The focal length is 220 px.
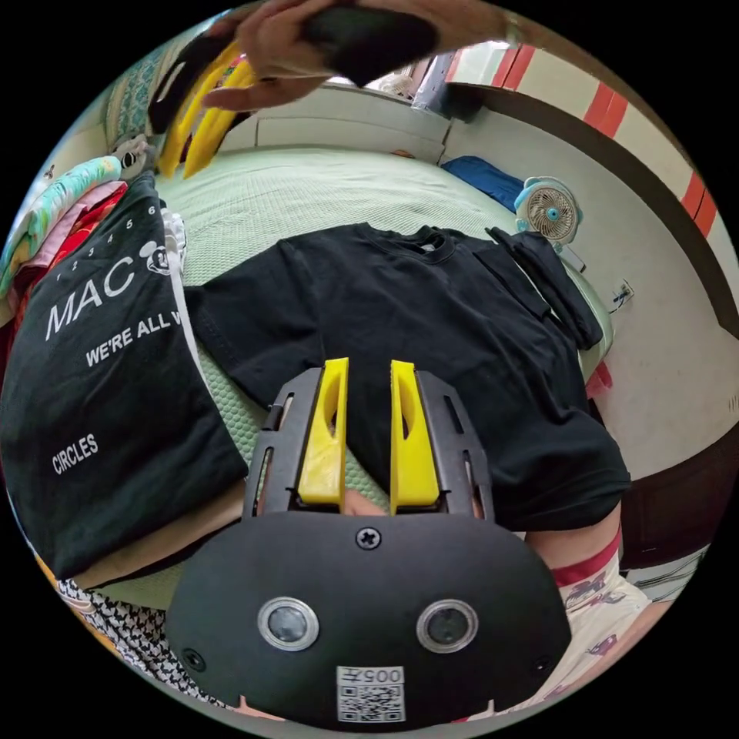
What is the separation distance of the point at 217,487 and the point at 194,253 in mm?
367

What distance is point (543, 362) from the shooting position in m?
0.316

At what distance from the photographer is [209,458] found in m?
0.127

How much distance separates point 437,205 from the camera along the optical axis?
0.558m

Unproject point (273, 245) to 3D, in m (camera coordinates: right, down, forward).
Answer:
(-0.157, -0.204, 0.285)

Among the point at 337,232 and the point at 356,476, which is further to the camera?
the point at 337,232

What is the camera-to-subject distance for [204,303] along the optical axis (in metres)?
0.212

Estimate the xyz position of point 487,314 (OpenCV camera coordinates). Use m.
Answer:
(0.202, -0.105, 0.339)

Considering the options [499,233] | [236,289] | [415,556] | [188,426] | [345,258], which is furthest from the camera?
[499,233]

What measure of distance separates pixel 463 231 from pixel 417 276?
34.1 cm

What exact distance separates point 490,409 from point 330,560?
27.1 cm

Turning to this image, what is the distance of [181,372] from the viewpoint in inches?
5.21

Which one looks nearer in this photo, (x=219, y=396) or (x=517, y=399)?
(x=219, y=396)

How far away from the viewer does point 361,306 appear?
0.279 metres

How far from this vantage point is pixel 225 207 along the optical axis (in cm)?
33.8

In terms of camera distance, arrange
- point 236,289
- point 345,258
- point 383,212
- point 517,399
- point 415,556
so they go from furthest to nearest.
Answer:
point 383,212 > point 345,258 > point 517,399 > point 236,289 > point 415,556

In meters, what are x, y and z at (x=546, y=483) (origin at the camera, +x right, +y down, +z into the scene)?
(0.242, 0.152, 0.217)

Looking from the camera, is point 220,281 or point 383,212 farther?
point 383,212

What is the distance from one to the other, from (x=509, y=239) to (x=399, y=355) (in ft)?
1.881

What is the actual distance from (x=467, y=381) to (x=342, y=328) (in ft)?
0.571

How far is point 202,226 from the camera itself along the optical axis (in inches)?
11.49

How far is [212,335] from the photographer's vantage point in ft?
0.669

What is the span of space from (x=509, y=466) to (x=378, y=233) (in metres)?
0.445
